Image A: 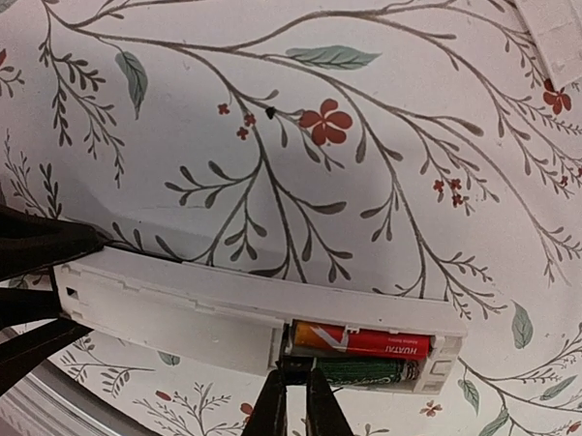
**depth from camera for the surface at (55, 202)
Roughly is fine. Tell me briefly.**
Depth: 121 mm.

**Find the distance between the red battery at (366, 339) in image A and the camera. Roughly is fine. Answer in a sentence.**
It's 94 mm away.

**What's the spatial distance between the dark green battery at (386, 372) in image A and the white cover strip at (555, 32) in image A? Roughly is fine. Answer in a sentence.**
My estimate is 136 mm.

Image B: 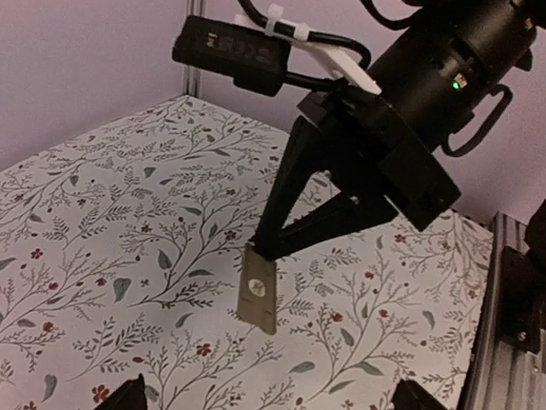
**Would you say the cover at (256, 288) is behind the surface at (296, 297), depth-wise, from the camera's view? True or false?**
false

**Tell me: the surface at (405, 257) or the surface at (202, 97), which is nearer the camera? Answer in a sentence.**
The surface at (405, 257) is the nearer one.

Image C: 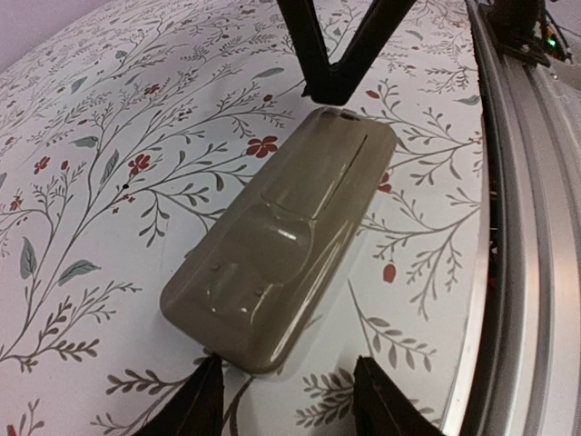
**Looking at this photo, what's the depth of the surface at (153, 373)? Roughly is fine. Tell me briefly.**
100 mm or so.

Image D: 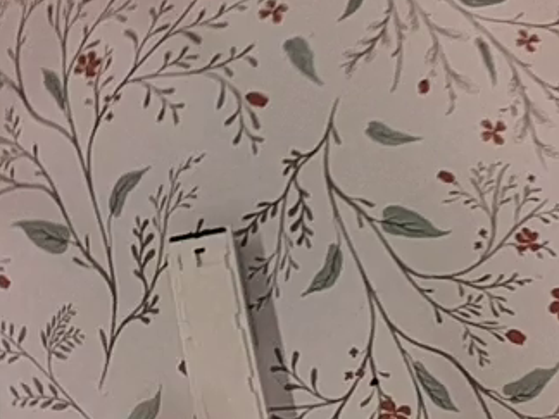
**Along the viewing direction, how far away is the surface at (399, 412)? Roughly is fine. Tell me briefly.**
243 mm, roughly.

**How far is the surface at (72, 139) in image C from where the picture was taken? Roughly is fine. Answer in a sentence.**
The depth is 190 mm.

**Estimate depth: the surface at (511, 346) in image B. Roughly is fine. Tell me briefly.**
Approximately 350 mm.

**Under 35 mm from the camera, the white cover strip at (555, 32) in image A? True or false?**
false

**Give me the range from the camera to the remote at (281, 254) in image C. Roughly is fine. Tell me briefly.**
101 mm from the camera.

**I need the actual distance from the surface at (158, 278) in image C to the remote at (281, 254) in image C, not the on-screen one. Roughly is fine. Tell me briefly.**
Estimated: 60 mm.

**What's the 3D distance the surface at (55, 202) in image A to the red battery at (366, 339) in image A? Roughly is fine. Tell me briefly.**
Roughly 137 mm in a straight line.

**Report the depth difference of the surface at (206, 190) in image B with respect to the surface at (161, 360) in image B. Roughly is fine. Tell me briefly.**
About 216 mm further away.

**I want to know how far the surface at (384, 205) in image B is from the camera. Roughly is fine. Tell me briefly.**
Roughly 176 mm.

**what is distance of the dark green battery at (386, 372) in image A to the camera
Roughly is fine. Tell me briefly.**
Around 97 mm.

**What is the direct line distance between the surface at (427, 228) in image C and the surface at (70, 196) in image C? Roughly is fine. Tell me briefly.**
Estimated: 197 mm.

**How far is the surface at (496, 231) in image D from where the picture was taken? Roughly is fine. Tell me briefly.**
About 263 mm from the camera.

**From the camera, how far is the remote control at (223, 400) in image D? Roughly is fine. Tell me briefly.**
Around 227 mm.

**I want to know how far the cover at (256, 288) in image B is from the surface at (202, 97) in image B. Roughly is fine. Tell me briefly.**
Around 739 mm, point to point.

